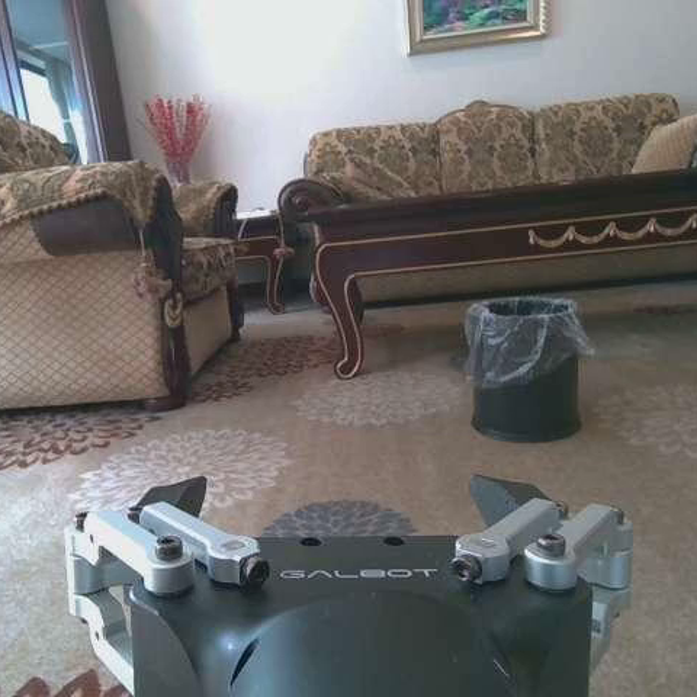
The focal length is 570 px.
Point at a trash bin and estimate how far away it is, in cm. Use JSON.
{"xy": [529, 341], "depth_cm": 110.7}
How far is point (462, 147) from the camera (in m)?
3.21
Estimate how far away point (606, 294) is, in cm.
262.1
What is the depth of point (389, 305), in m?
2.87
